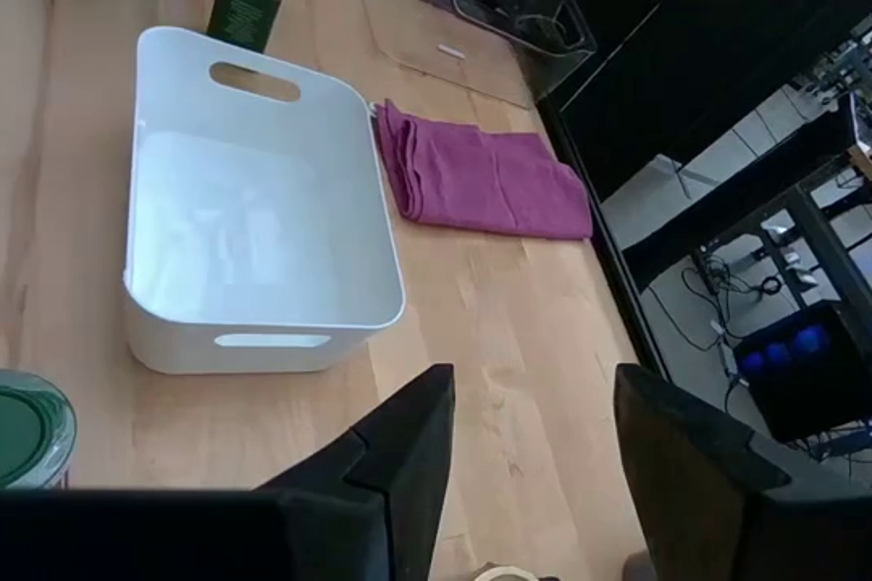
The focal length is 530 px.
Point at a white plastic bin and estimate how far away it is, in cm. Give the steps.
Location: (264, 280)
Opposite edges: (264, 57), (264, 372)
Apparent span = 372 - 57 = 315 px
Real span ~ 20.3 cm
Distance = focal length * real span / apparent span = 530 * 20.3 / 315 = 34.2 cm
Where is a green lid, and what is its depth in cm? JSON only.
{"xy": [5, 413], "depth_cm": 16.0}
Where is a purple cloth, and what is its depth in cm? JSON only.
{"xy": [475, 179], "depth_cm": 51.4}
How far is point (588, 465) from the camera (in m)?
0.434
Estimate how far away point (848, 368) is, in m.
2.081
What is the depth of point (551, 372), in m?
0.464
